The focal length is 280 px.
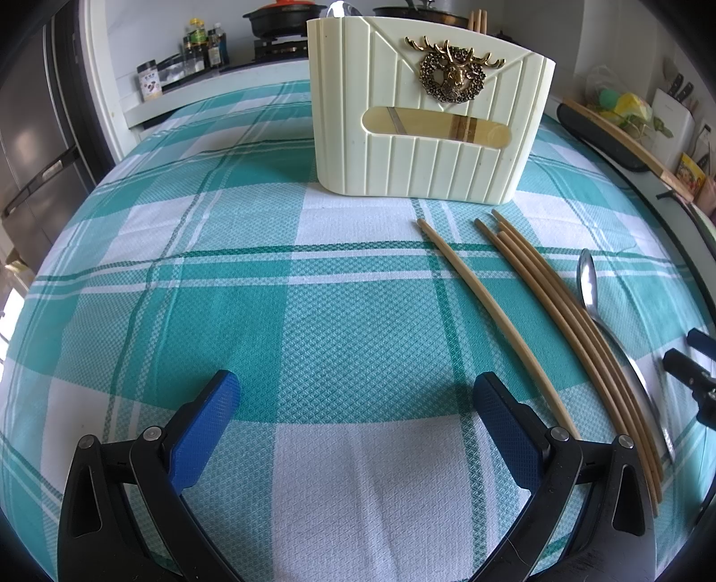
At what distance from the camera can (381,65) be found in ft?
0.364

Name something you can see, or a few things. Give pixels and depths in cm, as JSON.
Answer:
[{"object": "checked cloth", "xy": [251, 313], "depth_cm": 13.2}]

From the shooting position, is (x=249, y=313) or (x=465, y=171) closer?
(x=249, y=313)

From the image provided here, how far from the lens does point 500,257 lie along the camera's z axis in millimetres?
157

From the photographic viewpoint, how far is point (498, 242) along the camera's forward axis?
0.160 meters

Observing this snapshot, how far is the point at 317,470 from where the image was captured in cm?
9.0

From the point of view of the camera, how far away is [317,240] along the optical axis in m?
0.162

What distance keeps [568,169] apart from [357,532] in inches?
16.87

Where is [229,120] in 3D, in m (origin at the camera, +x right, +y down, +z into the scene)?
(-0.194, -0.270, 0.328)

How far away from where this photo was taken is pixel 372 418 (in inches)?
4.07

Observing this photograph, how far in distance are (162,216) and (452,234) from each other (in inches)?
8.97

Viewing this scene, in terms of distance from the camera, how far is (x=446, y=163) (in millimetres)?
163

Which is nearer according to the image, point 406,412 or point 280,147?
point 406,412

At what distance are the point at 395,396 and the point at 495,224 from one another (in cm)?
14.2

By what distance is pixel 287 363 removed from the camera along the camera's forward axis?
0.117 meters

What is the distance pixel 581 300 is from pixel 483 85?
5.61 inches

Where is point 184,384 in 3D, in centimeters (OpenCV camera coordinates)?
(-8.1, 4.2, 10.8)

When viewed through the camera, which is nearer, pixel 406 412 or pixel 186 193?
pixel 406 412
